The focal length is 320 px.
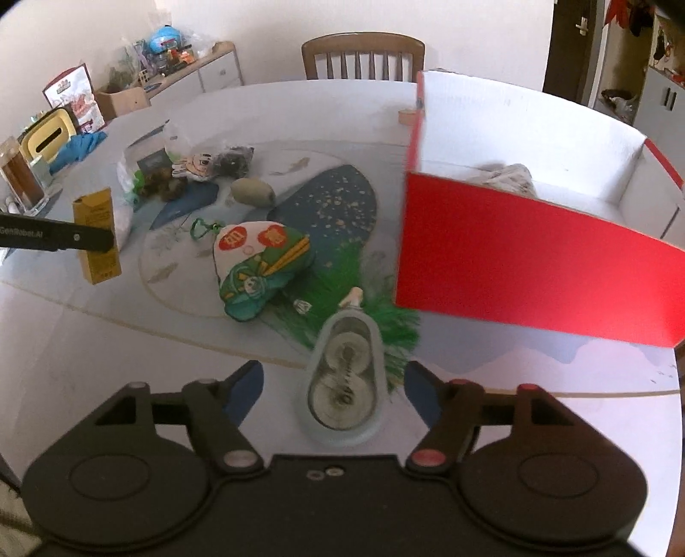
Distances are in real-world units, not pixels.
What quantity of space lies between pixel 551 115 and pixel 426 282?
24.8 centimetres

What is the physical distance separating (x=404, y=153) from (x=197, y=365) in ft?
1.031

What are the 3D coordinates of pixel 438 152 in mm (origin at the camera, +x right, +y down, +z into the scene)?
(114, -155, 315)

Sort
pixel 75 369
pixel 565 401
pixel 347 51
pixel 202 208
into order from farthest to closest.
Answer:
1. pixel 347 51
2. pixel 202 208
3. pixel 75 369
4. pixel 565 401

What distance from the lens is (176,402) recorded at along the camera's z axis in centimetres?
7.9

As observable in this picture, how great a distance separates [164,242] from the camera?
0.290 metres

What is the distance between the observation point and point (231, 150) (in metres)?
0.330

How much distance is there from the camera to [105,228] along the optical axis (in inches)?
8.20

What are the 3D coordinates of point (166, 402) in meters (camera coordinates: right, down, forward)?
(-0.048, 0.031, 0.078)

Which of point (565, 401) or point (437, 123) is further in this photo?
point (437, 123)

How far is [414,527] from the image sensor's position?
3.9 centimetres

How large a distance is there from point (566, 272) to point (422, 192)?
0.098m

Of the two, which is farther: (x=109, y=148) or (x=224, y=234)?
(x=109, y=148)

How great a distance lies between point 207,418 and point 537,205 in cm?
15.1

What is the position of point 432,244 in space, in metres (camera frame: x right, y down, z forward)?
(0.052, -0.026, 0.163)

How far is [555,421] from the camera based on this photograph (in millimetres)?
65

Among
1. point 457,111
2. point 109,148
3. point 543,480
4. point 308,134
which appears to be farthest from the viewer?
point 109,148

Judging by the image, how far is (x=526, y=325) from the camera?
19.8cm

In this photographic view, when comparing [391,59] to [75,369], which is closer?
[75,369]

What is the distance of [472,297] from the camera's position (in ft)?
0.625

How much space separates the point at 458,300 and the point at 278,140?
328 mm

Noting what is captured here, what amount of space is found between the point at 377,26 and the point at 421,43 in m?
0.201

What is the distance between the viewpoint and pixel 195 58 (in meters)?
0.909
